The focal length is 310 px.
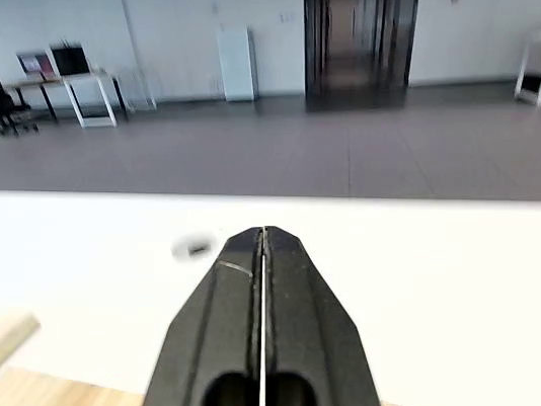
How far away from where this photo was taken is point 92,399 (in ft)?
0.646

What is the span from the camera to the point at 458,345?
241 millimetres

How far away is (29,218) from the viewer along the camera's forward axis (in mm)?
498

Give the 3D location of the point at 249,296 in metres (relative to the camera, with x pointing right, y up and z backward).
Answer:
(-0.004, -0.020, -0.065)

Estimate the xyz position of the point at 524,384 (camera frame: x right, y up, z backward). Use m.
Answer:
(0.175, -0.125, -0.209)

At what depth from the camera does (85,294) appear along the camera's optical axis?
12.80 inches

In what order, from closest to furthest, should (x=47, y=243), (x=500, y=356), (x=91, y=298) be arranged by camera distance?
1. (x=500, y=356)
2. (x=91, y=298)
3. (x=47, y=243)

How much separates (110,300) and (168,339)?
30.4 centimetres

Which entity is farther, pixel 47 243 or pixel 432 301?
pixel 47 243

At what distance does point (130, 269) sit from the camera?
0.357 metres

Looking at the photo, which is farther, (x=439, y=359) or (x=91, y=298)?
(x=91, y=298)

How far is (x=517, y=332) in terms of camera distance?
0.807ft

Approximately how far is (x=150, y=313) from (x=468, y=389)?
0.267 m

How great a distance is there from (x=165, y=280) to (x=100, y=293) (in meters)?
0.068

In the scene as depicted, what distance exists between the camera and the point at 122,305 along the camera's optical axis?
1.008 ft

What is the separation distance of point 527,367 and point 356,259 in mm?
161

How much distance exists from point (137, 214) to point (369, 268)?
0.355 meters

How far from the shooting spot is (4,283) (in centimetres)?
35.1

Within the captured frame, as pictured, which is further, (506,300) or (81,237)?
(81,237)

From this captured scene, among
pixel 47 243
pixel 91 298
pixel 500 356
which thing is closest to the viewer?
pixel 500 356

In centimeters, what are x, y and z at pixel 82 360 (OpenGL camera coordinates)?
(-15.7, -13.2, -25.1)

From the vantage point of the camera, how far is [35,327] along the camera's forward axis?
0.281 metres
